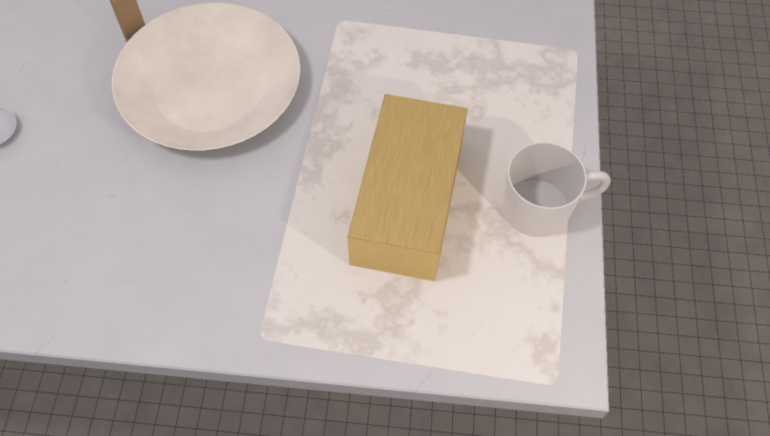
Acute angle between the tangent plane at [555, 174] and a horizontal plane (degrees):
86
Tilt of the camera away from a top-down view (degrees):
29
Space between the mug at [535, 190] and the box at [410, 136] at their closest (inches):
2.2
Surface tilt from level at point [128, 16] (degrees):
90
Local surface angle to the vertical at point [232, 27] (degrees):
61
